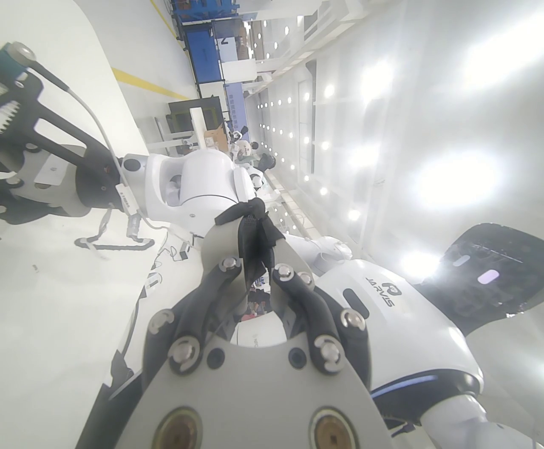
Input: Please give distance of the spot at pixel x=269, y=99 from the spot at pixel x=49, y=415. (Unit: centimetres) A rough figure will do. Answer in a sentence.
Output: Between the spot at pixel x=269, y=99 and the spot at pixel x=49, y=415, the distance is 801 cm.
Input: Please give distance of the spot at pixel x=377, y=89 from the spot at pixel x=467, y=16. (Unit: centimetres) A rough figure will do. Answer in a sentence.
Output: Between the spot at pixel x=377, y=89 and the spot at pixel x=467, y=16, the distance is 140 cm.
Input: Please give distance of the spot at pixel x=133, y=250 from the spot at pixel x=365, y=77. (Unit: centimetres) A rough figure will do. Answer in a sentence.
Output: Between the spot at pixel x=133, y=250 and the spot at pixel x=365, y=77, the distance is 567 cm.
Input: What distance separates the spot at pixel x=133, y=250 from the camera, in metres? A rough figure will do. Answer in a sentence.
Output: The spot at pixel x=133, y=250 sits 0.47 m from the camera.
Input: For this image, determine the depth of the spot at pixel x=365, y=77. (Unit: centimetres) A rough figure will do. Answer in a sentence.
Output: The distance between the lens and the spot at pixel x=365, y=77 is 424 cm.
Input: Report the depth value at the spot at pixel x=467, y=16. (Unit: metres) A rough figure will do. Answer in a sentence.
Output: Relative to the camera, the spot at pixel x=467, y=16 sits at a depth of 2.76 m.
